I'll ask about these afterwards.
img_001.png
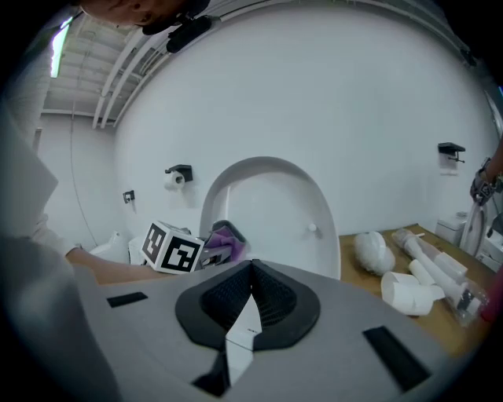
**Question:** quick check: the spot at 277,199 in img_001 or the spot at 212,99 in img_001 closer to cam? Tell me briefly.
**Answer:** It looks like the spot at 277,199 in img_001 is nearer.

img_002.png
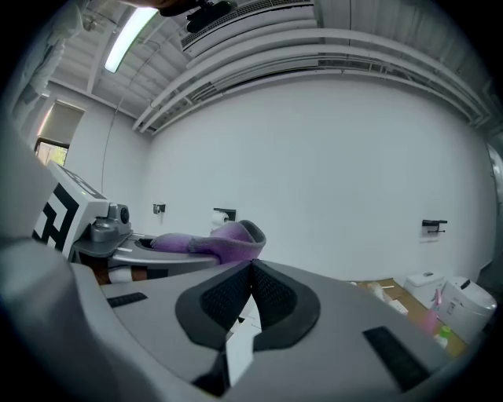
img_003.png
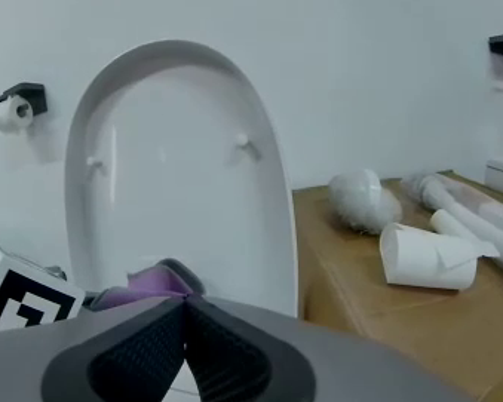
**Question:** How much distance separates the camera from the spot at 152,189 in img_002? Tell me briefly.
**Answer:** Looks like 163.1 centimetres.

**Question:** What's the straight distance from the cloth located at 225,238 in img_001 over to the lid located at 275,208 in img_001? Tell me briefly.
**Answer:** My estimate is 14.8 centimetres.

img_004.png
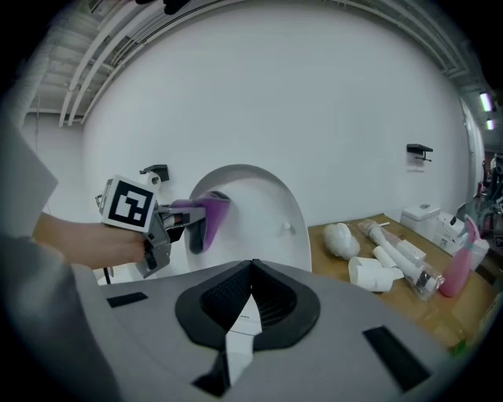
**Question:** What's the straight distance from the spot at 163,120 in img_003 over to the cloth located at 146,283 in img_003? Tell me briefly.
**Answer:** About 23.5 centimetres apart.

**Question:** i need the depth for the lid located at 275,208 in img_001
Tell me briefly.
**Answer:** I'd say 27.2 centimetres.

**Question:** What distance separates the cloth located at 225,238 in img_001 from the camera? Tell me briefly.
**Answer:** Estimated at 29.7 centimetres.

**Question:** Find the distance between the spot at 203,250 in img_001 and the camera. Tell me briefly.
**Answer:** The camera is 22.0 centimetres from the spot at 203,250 in img_001.

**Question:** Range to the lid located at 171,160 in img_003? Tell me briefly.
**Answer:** Close to 31.4 centimetres.

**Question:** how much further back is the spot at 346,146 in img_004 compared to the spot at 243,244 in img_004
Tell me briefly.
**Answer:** 13.8 centimetres behind.

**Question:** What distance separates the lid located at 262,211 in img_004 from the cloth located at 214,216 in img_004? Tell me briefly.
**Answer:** Approximately 12.4 centimetres.

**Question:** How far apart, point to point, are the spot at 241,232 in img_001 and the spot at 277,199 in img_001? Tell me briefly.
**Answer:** They're about 13.2 centimetres apart.

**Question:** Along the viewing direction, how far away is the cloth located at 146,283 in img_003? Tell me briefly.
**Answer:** About 25.0 centimetres from the camera.

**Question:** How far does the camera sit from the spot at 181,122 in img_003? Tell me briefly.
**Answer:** The spot at 181,122 in img_003 sits about 30.3 centimetres away.

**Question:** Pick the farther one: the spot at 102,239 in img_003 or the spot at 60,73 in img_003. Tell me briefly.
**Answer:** The spot at 60,73 in img_003 is the more distant one.

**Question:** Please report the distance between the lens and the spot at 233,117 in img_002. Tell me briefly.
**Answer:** Looks like 112.2 centimetres.

